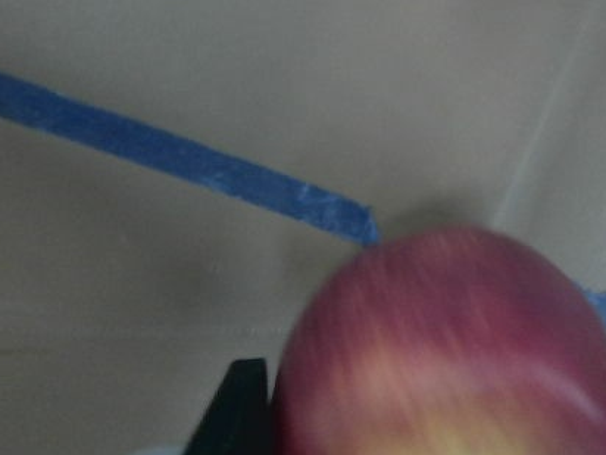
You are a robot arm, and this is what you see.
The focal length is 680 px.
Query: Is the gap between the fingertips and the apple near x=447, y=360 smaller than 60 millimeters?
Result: Yes.
